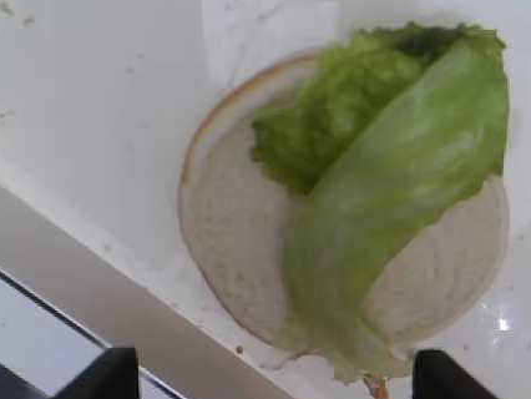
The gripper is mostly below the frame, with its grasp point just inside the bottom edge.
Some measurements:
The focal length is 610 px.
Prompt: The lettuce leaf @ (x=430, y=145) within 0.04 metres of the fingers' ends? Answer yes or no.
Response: no

